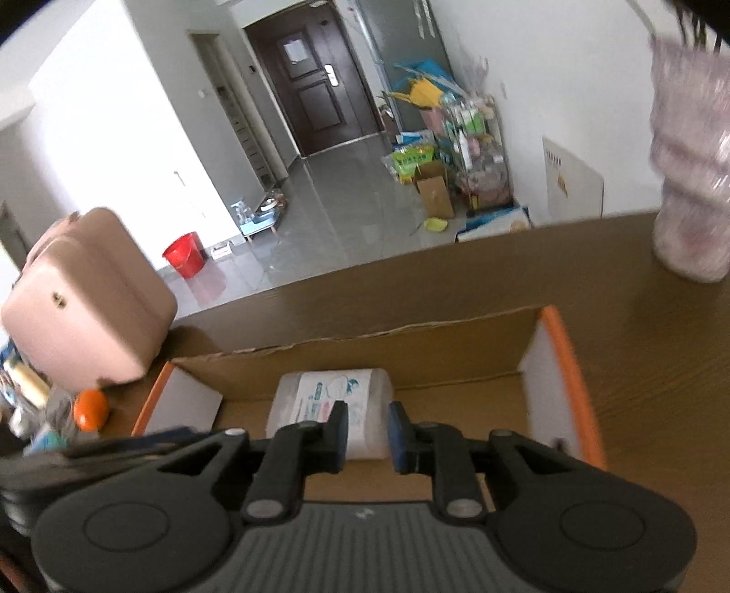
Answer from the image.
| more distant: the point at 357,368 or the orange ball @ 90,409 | the orange ball @ 90,409 |
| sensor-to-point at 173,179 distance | 2.19 meters |
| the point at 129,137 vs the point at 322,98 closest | the point at 129,137 |
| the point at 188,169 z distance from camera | 2.16 meters |
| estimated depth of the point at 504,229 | 1.17 meters |
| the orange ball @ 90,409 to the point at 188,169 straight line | 2.46 meters |
